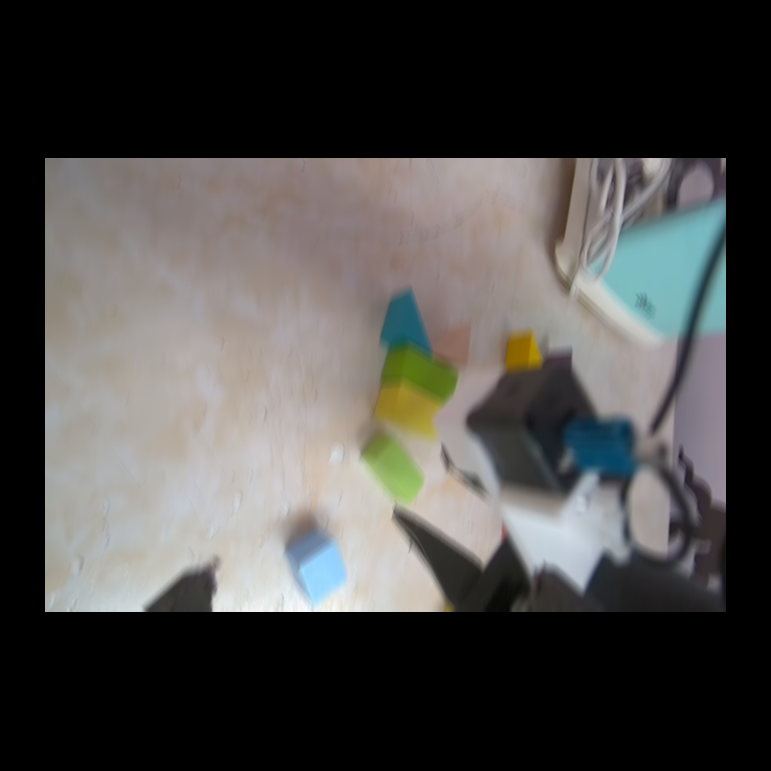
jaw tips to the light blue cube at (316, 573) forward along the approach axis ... 0.102 metres
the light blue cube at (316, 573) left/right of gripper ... Left
